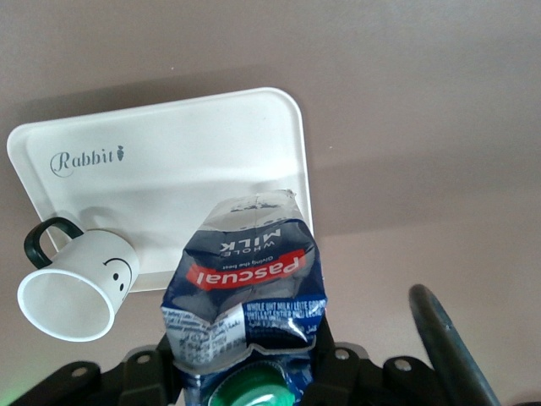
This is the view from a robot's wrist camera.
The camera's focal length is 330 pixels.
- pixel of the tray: (186, 160)
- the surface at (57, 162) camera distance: 35.3cm
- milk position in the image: (245, 270)
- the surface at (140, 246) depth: 40.0cm
